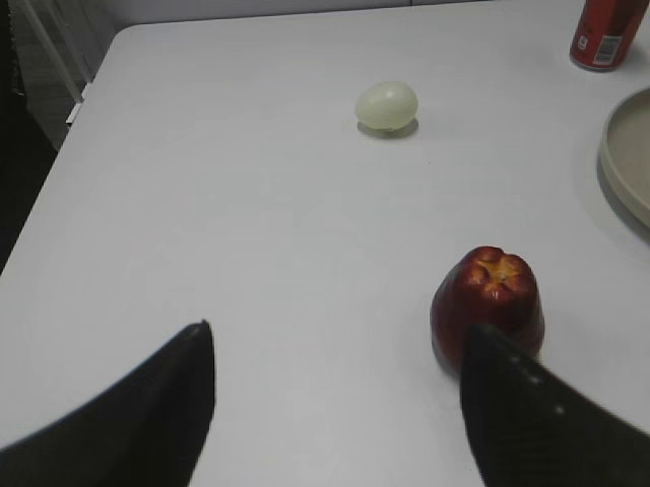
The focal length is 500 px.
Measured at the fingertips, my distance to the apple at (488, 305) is 7.3 inches.
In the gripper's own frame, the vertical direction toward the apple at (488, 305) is down.
